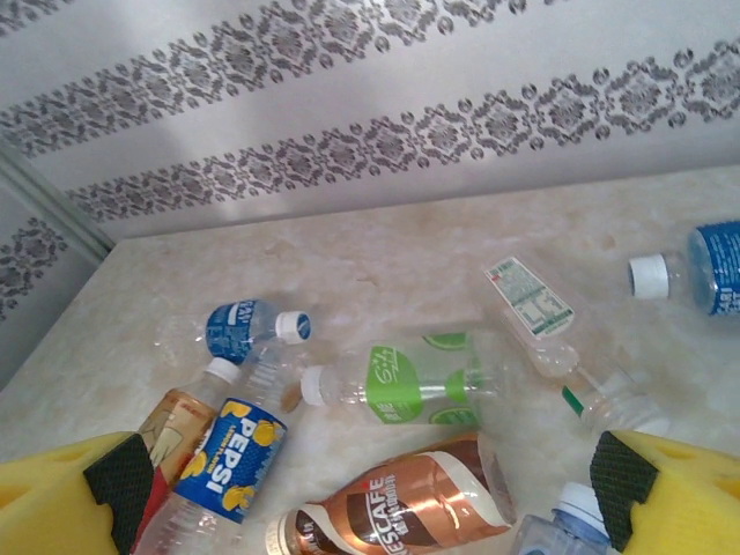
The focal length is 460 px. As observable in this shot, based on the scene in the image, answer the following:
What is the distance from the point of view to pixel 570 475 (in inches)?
11.41

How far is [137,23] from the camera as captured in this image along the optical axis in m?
0.459

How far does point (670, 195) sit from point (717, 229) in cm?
12.3

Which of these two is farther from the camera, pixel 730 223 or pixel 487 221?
pixel 487 221

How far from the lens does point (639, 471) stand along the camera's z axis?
79 mm

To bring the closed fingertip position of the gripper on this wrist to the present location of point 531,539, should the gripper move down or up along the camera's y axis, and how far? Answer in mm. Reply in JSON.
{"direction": "down", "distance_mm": 105}

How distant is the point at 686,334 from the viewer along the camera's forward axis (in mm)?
319

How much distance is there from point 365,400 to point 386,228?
24.4cm

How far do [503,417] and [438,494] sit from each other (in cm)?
9.8

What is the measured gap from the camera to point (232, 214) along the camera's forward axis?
2.146ft

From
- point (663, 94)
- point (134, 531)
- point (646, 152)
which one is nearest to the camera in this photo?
point (134, 531)

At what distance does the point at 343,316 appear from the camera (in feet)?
1.499

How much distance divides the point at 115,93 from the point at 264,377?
1.292 ft

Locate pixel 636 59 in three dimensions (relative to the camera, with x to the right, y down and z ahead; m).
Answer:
(0.220, -0.184, 0.372)

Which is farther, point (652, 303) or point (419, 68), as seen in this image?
point (419, 68)

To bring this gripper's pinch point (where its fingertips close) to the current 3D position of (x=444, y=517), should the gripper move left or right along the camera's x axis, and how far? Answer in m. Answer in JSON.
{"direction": "right", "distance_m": 0.041}

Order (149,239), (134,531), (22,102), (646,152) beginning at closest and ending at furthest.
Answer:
(134,531) → (646,152) → (22,102) → (149,239)

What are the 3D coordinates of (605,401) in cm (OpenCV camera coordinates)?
(14.0, 7.1, 26.9)

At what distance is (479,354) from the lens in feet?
1.010

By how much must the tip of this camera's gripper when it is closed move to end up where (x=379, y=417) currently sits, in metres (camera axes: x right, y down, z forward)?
(0.006, 0.066, 0.246)

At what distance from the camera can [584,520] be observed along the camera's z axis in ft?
0.781

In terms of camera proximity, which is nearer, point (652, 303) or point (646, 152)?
point (652, 303)

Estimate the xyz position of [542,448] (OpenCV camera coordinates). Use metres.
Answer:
(0.117, 0.113, 0.307)

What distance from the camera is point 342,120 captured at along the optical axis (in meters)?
0.488

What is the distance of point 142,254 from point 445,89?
0.524m

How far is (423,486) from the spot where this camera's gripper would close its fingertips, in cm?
18.9

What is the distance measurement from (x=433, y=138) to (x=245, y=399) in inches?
12.55
